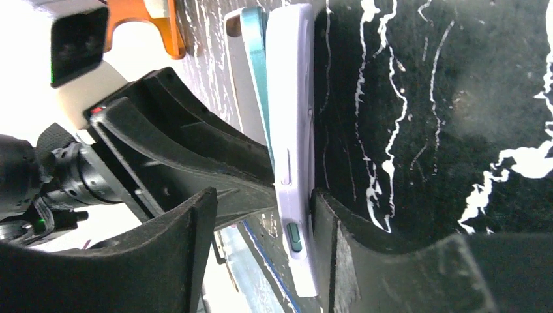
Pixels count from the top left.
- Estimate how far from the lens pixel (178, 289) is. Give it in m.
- 0.091 meters
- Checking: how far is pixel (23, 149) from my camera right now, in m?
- 0.184 meters
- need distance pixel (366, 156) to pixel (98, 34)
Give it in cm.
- 16.8 centimeters
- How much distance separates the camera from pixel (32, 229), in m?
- 0.227 meters
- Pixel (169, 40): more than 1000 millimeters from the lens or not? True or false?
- false
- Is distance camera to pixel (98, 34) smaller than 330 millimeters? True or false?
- true
